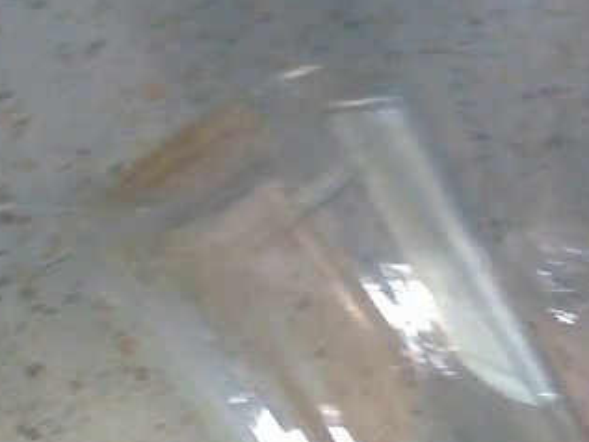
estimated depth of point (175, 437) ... 6.2 in.
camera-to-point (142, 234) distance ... 5.9 in.
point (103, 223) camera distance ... 5.8 in.
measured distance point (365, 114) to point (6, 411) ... 4.1 in.
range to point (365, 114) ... 6.8 in.
